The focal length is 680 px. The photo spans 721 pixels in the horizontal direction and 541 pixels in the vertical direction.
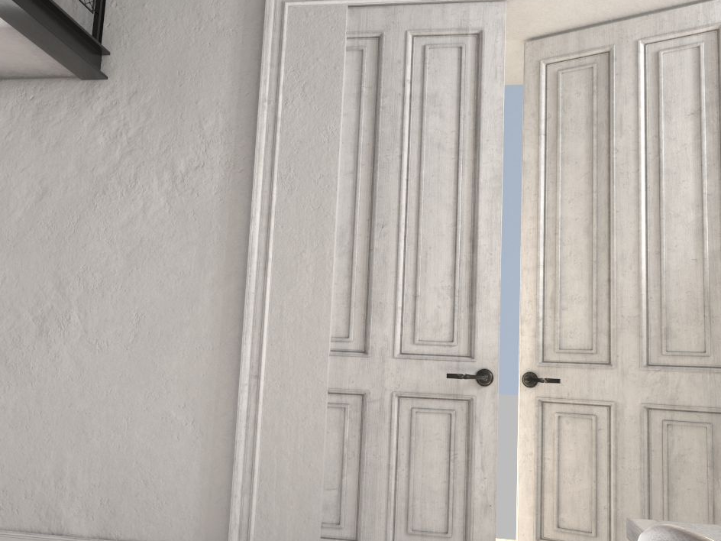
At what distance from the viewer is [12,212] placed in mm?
3556

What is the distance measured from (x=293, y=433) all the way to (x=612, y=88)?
2308mm

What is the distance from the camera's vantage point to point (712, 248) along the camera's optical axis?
121 inches

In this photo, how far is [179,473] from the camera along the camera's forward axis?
3.20 meters

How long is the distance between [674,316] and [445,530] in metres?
1.43

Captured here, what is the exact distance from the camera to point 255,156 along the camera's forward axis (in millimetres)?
3336

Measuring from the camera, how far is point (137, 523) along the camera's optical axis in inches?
126

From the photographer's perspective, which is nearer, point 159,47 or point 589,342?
point 589,342

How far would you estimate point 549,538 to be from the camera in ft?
10.7

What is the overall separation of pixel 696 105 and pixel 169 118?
2.58 metres

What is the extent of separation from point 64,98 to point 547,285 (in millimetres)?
2716

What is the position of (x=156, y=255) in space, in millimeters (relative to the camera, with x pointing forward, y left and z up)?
(3393, 1019, 74)

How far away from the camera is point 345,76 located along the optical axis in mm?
3426

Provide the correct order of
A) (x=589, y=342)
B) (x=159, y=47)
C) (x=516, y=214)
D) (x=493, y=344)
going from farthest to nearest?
(x=516, y=214), (x=159, y=47), (x=589, y=342), (x=493, y=344)

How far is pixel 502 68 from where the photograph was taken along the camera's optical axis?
3.29 meters

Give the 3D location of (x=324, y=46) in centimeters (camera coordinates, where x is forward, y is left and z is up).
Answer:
(343, 18, 113)

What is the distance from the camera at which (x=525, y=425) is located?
3379 mm

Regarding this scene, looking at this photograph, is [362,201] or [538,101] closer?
[362,201]

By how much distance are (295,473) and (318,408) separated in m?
0.31

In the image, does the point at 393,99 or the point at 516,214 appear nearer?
the point at 393,99

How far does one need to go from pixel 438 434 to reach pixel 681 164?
5.59ft

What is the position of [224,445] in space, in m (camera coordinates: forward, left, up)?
(3.19, 0.64, -0.83)

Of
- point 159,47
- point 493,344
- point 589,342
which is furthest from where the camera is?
point 159,47
